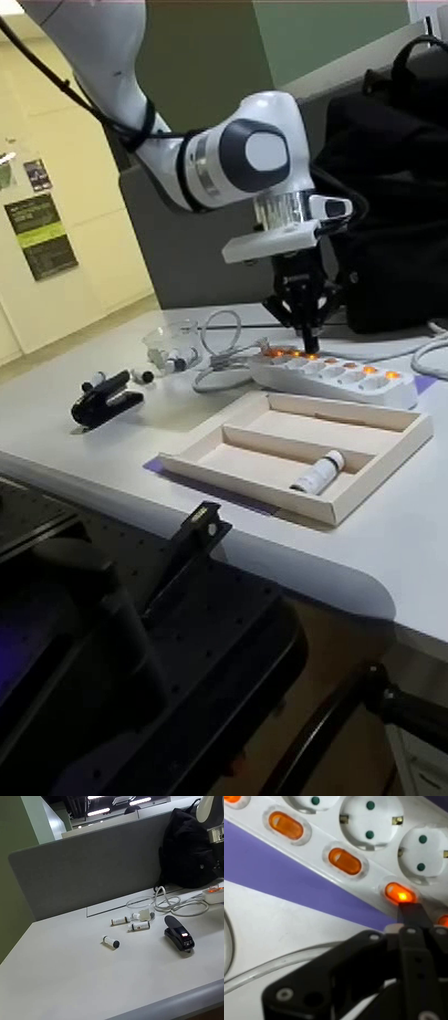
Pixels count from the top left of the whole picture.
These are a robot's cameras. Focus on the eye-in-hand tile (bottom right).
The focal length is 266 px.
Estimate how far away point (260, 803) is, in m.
0.160
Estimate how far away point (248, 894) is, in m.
0.209
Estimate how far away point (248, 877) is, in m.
0.206
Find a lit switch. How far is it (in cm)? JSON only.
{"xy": [399, 893], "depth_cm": 17.2}
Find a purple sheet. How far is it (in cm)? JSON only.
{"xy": [250, 858], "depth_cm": 20.3}
